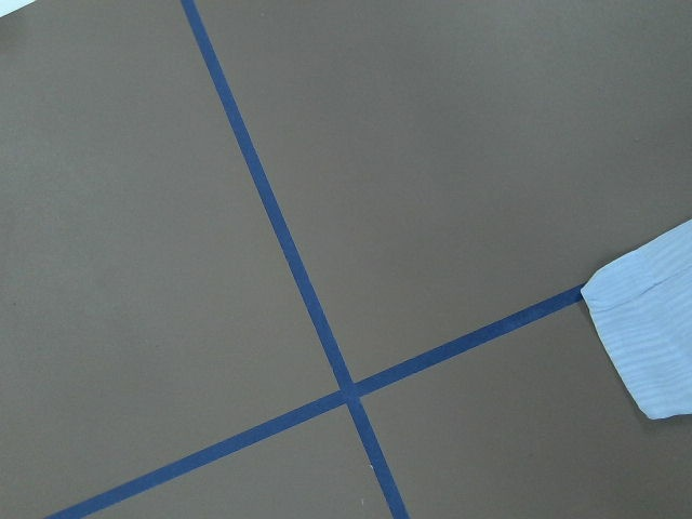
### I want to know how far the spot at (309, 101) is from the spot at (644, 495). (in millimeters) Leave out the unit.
354

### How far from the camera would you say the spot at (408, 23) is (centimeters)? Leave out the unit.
38.3

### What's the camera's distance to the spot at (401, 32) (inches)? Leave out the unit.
15.1

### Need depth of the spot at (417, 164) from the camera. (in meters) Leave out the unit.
0.365

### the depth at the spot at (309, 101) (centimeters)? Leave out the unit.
38.1

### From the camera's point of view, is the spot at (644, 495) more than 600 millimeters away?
no

